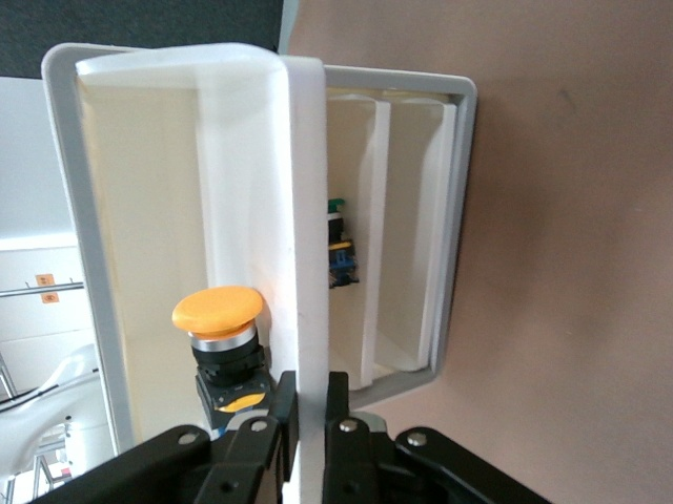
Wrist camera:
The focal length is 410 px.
### Actual length of the orange-yellow button at (x=218, y=312), please. (Unit: cm)
4.3

### So how far away from us is the orange-yellow button at (x=218, y=312) in this picture (cm)?
19.7

